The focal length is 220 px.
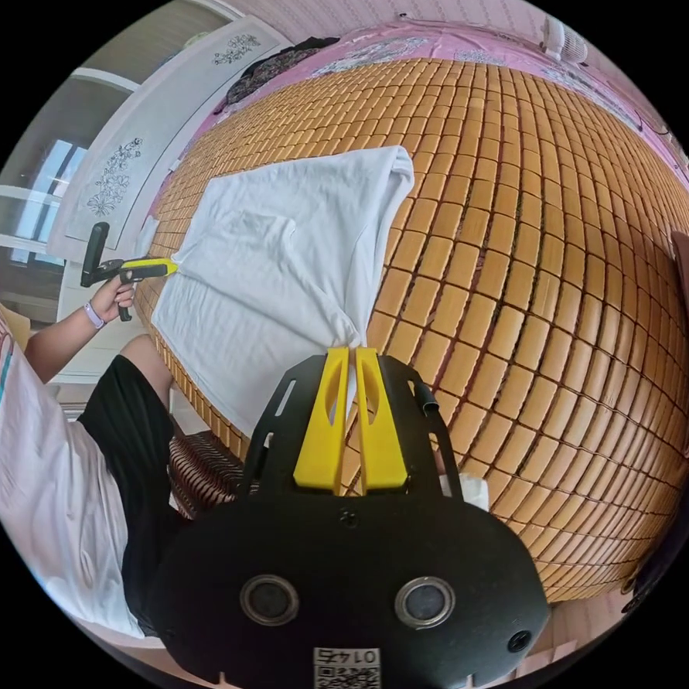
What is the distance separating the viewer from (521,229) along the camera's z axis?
135 millimetres

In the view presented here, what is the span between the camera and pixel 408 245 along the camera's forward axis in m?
0.18

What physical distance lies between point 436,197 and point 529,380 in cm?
18.4

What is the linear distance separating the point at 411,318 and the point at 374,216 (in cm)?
10.5

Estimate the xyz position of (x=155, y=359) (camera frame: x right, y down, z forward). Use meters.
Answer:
(-0.461, 0.035, 0.409)

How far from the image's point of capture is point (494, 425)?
0.456 ft

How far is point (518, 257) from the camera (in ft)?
0.45

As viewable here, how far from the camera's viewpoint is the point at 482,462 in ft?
0.46

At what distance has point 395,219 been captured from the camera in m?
0.19

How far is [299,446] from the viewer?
6.7cm

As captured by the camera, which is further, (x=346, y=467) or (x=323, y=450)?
(x=346, y=467)

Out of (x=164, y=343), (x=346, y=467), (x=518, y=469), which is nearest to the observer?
(x=518, y=469)

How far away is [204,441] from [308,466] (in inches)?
22.35

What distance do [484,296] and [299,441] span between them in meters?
0.17

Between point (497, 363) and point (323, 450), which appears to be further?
point (497, 363)

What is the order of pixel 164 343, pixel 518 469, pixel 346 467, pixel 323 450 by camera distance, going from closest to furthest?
pixel 323 450
pixel 518 469
pixel 346 467
pixel 164 343

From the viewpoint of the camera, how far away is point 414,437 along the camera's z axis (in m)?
0.07

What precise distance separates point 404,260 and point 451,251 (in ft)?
0.14

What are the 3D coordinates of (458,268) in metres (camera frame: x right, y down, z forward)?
(0.094, -0.063, 0.158)

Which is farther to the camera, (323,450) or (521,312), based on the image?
(521,312)

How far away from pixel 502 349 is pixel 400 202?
16.5 cm

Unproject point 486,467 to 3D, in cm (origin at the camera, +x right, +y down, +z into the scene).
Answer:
(11.5, 10.0, 13.7)

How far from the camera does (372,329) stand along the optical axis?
188 mm
